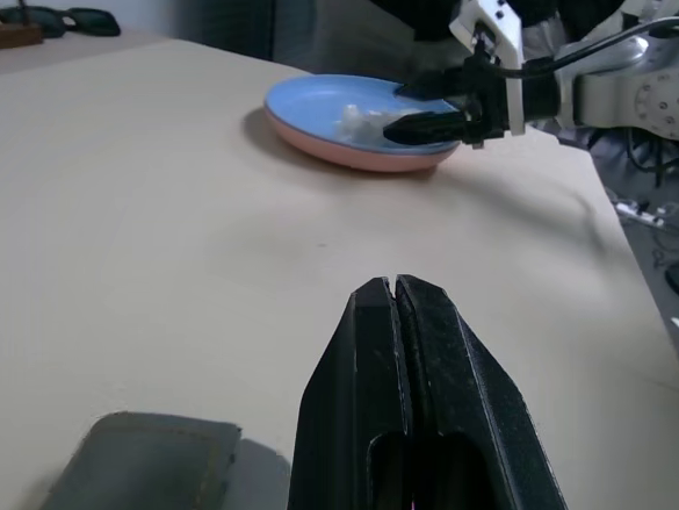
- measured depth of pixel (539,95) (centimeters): 34
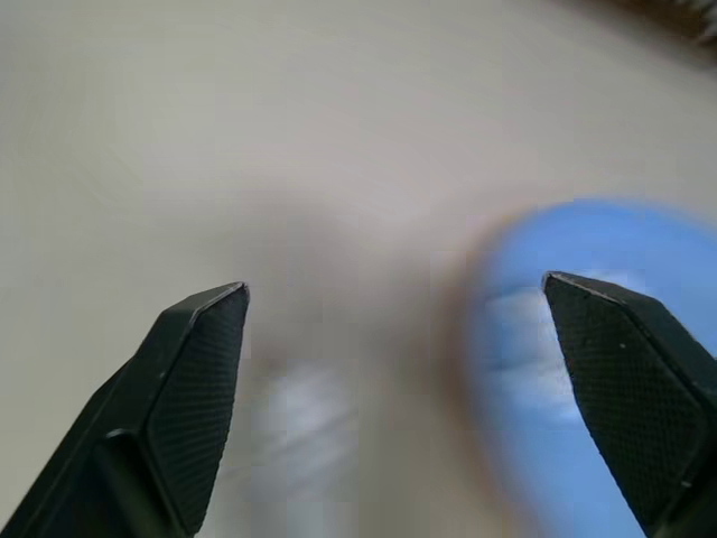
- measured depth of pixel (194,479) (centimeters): 7
